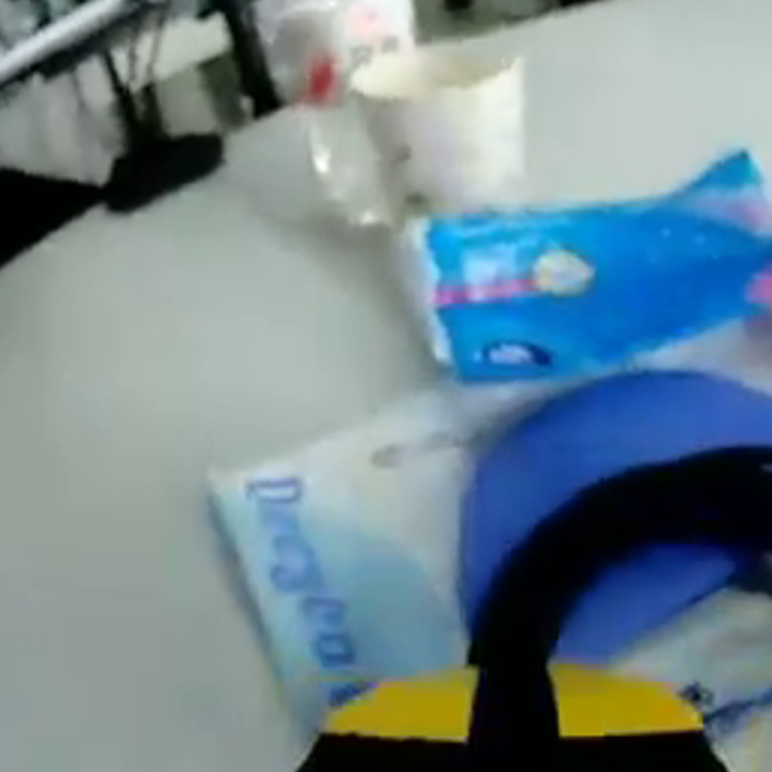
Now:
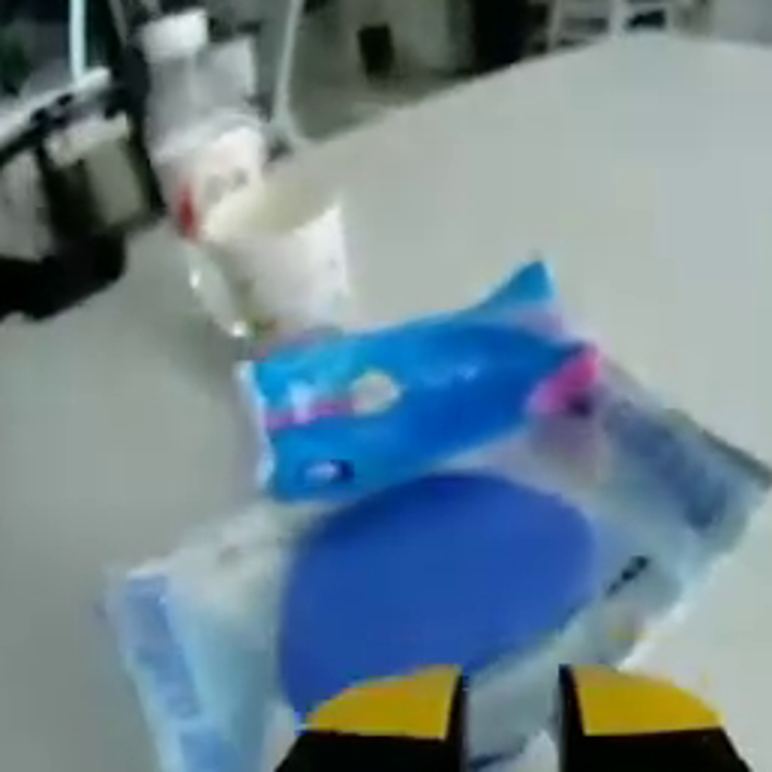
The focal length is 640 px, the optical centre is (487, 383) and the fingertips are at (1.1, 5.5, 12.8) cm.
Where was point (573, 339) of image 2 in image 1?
out of view
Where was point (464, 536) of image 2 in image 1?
[686, 438]
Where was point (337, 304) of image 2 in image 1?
[507, 184]
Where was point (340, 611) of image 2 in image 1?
[537, 514]
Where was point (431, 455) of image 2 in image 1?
[632, 347]
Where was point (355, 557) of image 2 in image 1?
[551, 455]
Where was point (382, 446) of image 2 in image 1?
[576, 333]
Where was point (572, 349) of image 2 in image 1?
out of view
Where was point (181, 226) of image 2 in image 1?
[313, 96]
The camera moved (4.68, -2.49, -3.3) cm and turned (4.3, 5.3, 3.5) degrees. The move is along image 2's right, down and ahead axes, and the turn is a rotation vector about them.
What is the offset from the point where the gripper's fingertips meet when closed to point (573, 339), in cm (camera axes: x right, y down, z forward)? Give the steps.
Match in image 1: out of view, so can't triangulate
Depth by eye: about 24.0 cm
Right of the camera = (x - centre x) * depth / focal length = (573 - 487) * 24.0 / 640 = 3.2 cm
Down from the camera = (y - centre y) * depth / focal length = (339 - 383) * 24.0 / 640 = -1.6 cm
From the fingertips = (right, down, depth) - fingertips = (3.2, -1.6, 24.0) - (1.1, 5.5, 12.8) = (2.1, -7.1, 11.2) cm
Between the fingers? no
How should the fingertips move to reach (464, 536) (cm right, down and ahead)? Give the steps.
Match in image 1: (686, 438)
Lens distortion: small
With the camera's turn undone = (686, 438) rotated by (-4.3, -5.3, -3.5) degrees = (628, 475)
Disparity in x = 628 - 464 = 164 px
Pixels from centre = 628 - 487 = 141 px
Depth = (focal length * move right - pixels from centre * move ahead) / disparity = (640 * 4.68 - 141 * (-3.3)) / 164 = (2995.2 - (-465.3)) / 164 = 3460.5 / 164 = 21.1 cm
Right of the camera = (x - centre x) * depth / focal length = (464 - 487) * 21.1 / 640 = -0.8 cm
Down from the camera = (y - centre y) * depth / focal length = (536 - 383) * 21.1 / 640 = 5.0 cm
From the fingertips = (right, down, depth) - fingertips = (-0.8, 5.0, 21.1) - (1.1, 5.5, 12.8) = (-1.9, -0.5, 8.3) cm
Between the fingers? no
